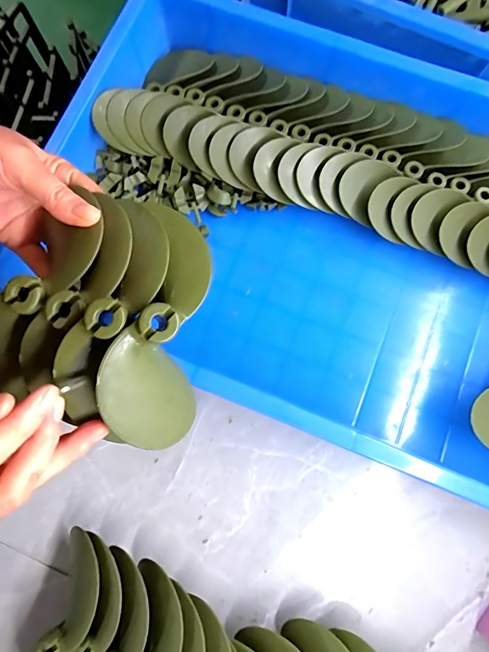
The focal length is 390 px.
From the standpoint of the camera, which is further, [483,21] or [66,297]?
[483,21]

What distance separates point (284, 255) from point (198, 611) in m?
0.33

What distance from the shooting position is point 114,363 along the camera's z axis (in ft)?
0.72

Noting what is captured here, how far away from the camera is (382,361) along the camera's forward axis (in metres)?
0.40

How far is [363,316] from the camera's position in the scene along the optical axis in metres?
0.41

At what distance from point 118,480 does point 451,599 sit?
0.33m

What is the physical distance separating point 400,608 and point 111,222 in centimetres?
41.2

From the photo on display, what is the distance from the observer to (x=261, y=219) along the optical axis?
42.4cm

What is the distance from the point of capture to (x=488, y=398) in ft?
1.13

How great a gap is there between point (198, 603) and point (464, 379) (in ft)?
1.05

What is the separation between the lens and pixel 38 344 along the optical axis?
24.0cm

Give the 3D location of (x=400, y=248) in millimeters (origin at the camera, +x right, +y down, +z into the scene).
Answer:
(162, -81, 408)

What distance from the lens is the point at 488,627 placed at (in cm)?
34.2

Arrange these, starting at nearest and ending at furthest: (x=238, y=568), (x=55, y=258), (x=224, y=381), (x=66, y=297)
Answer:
1. (x=66, y=297)
2. (x=55, y=258)
3. (x=224, y=381)
4. (x=238, y=568)

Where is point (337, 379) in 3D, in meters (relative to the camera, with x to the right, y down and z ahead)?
(0.093, 0.053, 0.393)

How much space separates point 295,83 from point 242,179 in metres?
0.13

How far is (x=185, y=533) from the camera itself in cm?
36.7

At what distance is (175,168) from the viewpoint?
0.41 metres

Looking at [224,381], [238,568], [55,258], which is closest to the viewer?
[55,258]

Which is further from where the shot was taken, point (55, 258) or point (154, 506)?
point (154, 506)

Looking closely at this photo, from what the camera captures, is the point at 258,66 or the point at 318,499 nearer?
the point at 318,499

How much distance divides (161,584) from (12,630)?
0.15 m

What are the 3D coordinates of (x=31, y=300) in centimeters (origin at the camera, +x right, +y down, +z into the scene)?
(-12.8, -1.6, 23.3)
